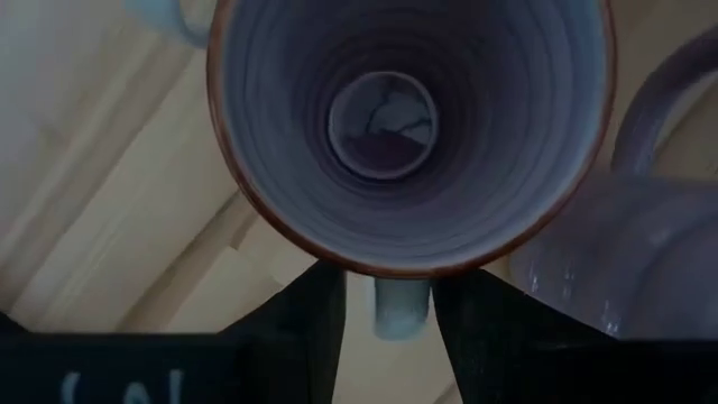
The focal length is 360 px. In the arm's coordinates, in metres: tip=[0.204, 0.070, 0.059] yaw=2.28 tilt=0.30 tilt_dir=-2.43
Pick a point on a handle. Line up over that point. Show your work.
Handle: at (165, 17)
Spot straight below the gripper: (394, 268)
Error right in the image ≈ -0.102 m
Error up in the image ≈ 0.104 m
Image right, in the arm's axes = (cos(yaw), sin(yaw)) = (cos(2.28), sin(2.28)) = (-0.651, 0.759)
Image up, in the arm's axes = (-sin(yaw), cos(yaw)) = (-0.759, -0.651)
Move = error right × image right + error up × image up = -0.102 × (-0.651, 0.759) + 0.104 × (-0.759, -0.651) = (-0.013, -0.145) m
Target = tip + move = (0.204, 0.070) + (-0.013, -0.145) = (0.191, -0.075) m
Distance to move = √((-0.013)² + (-0.145)²) = 0.146 m
Already lined up (within 0.02 m)? 0.146 ≥ 0.02, so no
